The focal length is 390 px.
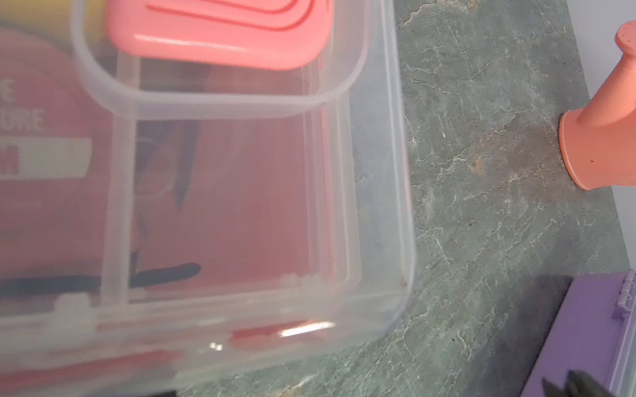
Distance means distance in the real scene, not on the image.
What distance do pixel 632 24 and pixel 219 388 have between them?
0.425 m

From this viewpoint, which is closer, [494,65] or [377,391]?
[377,391]

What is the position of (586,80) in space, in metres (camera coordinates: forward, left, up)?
(0.517, -0.383, 0.158)

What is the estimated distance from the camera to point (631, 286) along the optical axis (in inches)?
12.62

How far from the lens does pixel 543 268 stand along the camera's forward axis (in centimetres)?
36.7

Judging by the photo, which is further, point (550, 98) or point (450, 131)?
point (550, 98)

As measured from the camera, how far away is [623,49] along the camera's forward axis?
323 millimetres

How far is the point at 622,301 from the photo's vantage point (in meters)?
0.312

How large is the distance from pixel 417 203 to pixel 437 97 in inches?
3.61

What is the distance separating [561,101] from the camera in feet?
1.483

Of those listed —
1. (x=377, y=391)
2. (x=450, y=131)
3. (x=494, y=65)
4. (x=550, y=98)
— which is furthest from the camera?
(x=550, y=98)

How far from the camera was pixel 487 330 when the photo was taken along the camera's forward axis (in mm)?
307

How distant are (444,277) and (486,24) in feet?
0.827

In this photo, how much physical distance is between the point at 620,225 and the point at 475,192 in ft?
1.099

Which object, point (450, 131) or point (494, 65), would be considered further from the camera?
point (494, 65)

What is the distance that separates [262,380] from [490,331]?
0.196 m

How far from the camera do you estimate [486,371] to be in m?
0.300

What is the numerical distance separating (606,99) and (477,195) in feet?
0.617

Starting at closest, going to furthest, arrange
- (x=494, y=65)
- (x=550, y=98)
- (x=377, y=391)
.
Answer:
(x=377, y=391), (x=494, y=65), (x=550, y=98)

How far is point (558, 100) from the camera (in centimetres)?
45.0

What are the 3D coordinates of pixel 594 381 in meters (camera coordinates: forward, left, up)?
(0.084, -0.062, -0.038)

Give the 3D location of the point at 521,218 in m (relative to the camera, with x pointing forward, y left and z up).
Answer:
(0.358, -0.195, -0.017)

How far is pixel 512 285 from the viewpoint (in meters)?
0.334
